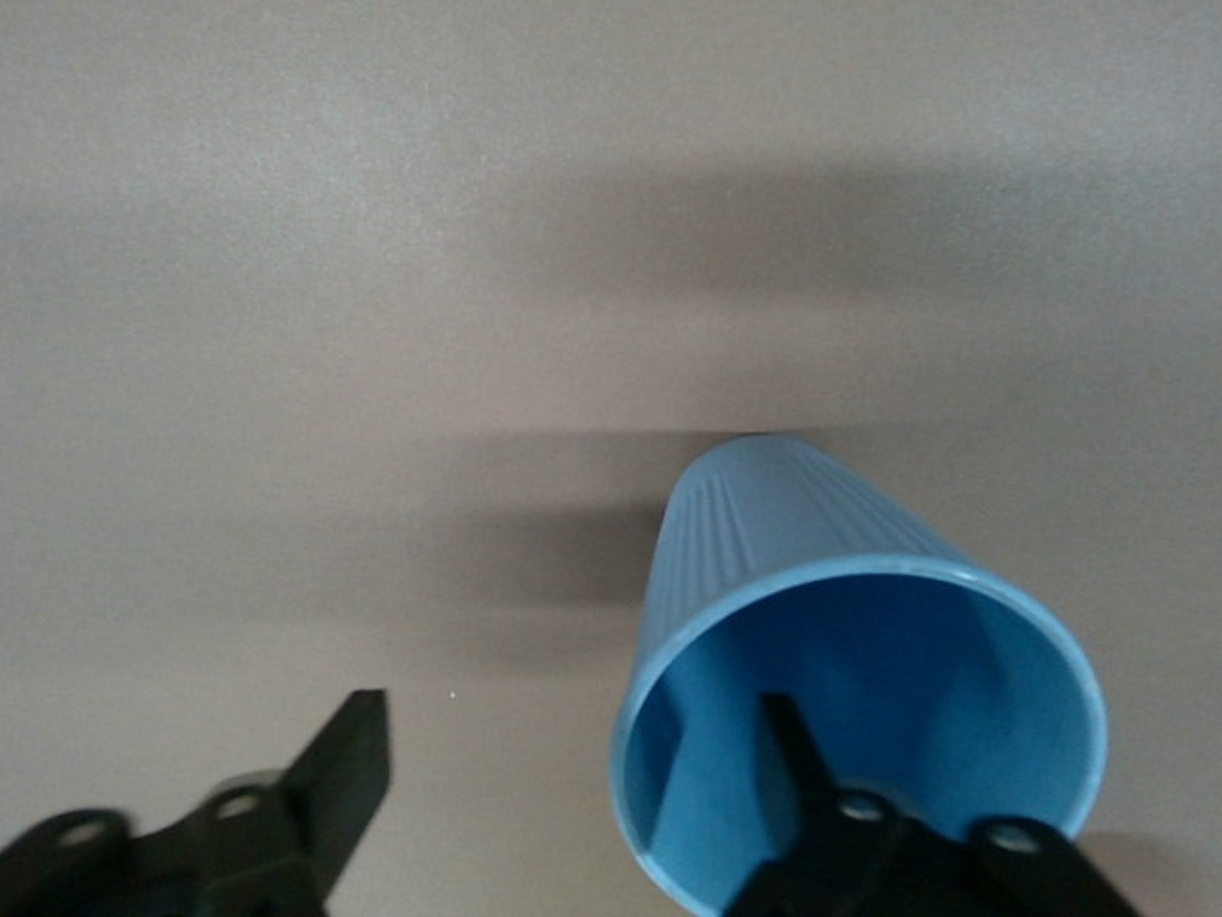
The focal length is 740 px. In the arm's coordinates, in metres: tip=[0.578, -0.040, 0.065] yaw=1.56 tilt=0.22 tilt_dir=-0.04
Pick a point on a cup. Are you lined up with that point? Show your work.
Cup: pixel (948, 698)
Spot straight below the gripper: (584, 603)
Error right in the image ≈ 0.082 m
Error up in the image ≈ 0.011 m (as if seen from straight overhead; perspective puts the point's pixel below the landing spot)
Image right, in the arm's axes = (cos(yaw), sin(yaw)) = (cos(1.56), sin(1.56)) = (0.011, 1.000)
Image up, in the arm's axes = (-sin(yaw), cos(yaw)) = (-1.000, 0.011)
Move = error right · image right + error up · image up = 0.082 · (0.011, 1.000) + 0.011 · (-1.000, 0.011) = (-0.010, 0.082) m
Target = tip + move = (0.578, -0.040) + (-0.010, 0.082) = (0.568, 0.042) m
Length of the move = √((-0.010)² + 0.082²) = 0.083 m
Lined up (within 0.02 m)? 0.083 ≥ 0.02, so no
